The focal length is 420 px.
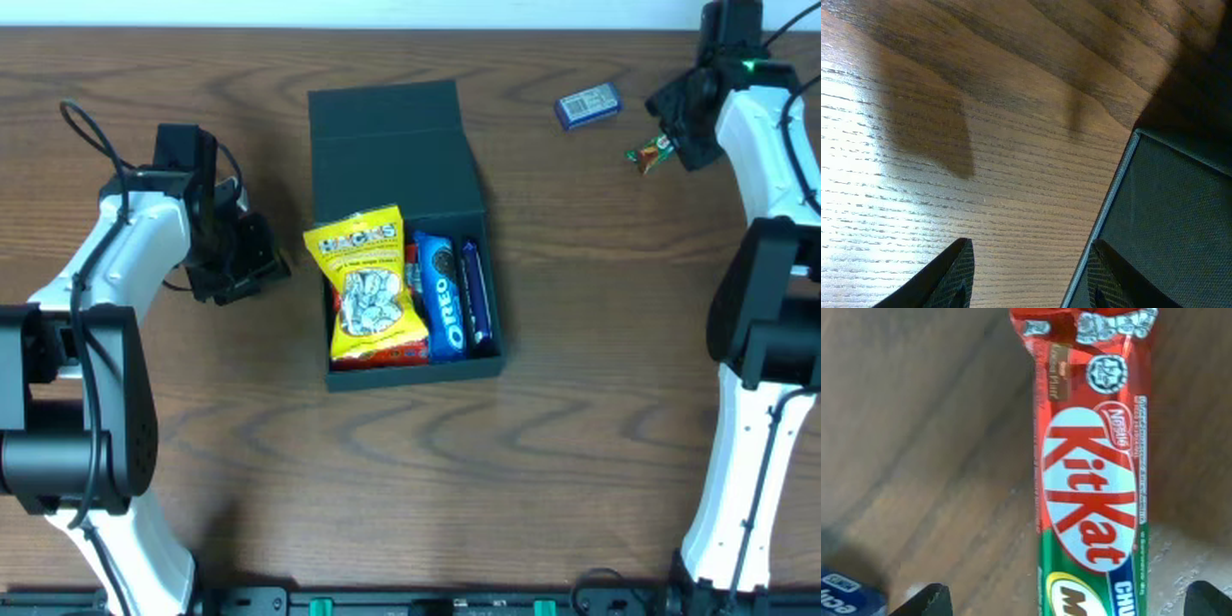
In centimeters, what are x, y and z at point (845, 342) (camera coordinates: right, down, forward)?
(-6.1, -4.0, 14.8)

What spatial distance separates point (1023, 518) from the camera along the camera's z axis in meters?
0.13

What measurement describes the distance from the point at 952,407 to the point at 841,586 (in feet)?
0.25

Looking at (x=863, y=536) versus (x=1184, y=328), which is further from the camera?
(x=863, y=536)

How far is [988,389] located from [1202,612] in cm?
8.4

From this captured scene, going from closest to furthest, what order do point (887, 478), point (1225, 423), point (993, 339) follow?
point (1225, 423) < point (993, 339) < point (887, 478)

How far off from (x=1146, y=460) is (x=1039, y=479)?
0.03 metres

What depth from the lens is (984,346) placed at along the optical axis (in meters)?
0.13

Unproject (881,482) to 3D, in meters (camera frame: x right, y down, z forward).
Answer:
(-0.049, 0.007, 0.149)

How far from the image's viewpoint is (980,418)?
13.1 cm

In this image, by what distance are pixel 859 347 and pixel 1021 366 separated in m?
0.06

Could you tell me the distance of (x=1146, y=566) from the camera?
110mm

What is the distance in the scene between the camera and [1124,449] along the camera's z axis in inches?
3.90

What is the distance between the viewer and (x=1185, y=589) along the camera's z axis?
0.373 feet

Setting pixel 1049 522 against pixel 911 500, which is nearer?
pixel 1049 522

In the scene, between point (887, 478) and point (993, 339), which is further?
point (887, 478)

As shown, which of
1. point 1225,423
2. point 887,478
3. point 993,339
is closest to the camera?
point 1225,423

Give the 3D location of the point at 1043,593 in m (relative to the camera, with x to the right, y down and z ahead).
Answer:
(0.005, 0.035, 0.112)

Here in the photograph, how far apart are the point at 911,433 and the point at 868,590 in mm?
59

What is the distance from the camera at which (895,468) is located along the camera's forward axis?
146 mm

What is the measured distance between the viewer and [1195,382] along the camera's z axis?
0.348ft

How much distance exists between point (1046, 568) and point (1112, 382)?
50mm

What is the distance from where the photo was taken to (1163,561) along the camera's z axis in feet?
0.38
